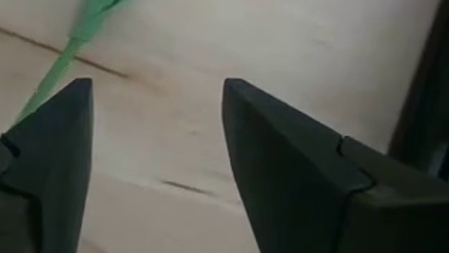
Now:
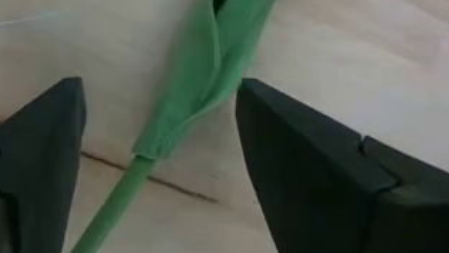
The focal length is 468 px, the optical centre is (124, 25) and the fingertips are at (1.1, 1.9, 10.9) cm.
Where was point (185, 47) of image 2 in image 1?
out of view
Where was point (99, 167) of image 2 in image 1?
[43, 51]
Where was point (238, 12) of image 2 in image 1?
out of view
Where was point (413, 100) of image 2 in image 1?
[254, 11]
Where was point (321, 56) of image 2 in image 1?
out of view
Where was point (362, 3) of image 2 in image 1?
out of view
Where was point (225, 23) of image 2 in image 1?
out of view
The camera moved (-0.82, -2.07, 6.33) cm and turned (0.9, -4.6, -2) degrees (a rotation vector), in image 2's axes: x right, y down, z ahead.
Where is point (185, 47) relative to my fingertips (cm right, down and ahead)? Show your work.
In image 1: out of view, so can't triangulate
Depth ≈ 10.8 cm
Right of the camera = (x − centre x) × depth / focal length = (185 − 124) × 10.8 / 468 = 1.4 cm
Down from the camera = (y − centre y) × depth / focal length = (47 − 25) × 10.8 / 468 = 0.5 cm
Offset = (right, down, depth) − fingertips = (1.4, 0.5, 10.8) − (1.1, 1.9, 10.9) = (0.3, -1.4, -0.1) cm
Between the fingers? maybe
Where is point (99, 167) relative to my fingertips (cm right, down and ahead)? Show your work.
In image 1: (43, 51)
Lens distortion: small
Without the rotation = (43, 51) rotated by (-0.9, 4.6, 2) degrees = (80, 56)
Shift in y = 56 − 167 = -111 px
Pixels from centre = 56 − 25 = 31 px
Depth = (focal length × move down − pixels from centre × move ahead) / shift = (468 × (-2.07) − 31 × 6.33) / (-111) = (-968.76 − 196.23) / (-111) = -1164.99 / (-111) = 10.5 cm
Right of the camera = (x − centre x) × depth / focal length = (99 − 124) × 10.5 / 468 = -0.6 cm
Down from the camera = (y − centre y) × depth / focal length = (167 − 25) × 10.5 / 468 = 3.2 cm
Offset = (right, down, depth) − fingertips = (-0.6, 3.2, 10.5) − (1.1, 1.9, 10.9) = (-1.7, 1.3, -0.4) cm
Between the fingers? maybe
